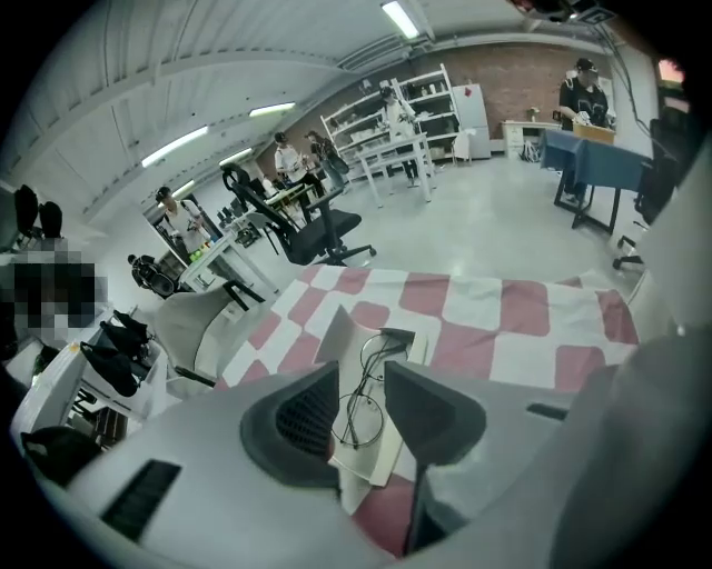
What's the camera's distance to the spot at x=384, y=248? It's roughly 155.0 cm from the lens.
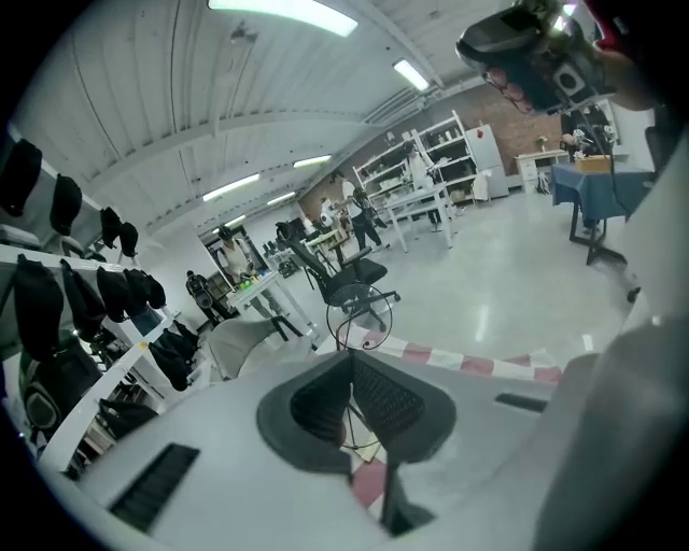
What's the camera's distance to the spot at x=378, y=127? It's roughly 331.4 cm from the lens.
